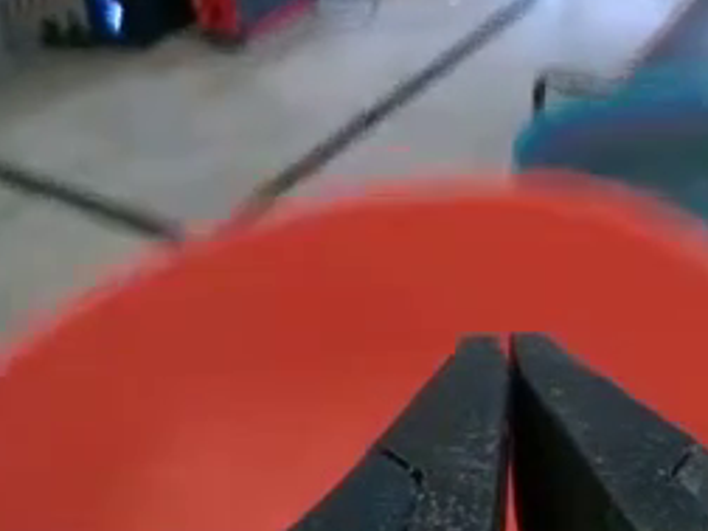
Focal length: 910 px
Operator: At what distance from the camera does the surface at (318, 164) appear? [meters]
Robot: around 2.50 m
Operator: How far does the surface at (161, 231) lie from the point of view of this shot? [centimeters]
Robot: around 232 cm
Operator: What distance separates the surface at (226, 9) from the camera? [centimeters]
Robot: around 316 cm
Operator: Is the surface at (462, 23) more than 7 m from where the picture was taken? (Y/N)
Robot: N
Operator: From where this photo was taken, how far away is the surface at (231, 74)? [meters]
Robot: around 3.06 m
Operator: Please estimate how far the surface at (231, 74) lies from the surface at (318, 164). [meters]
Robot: around 0.74 m
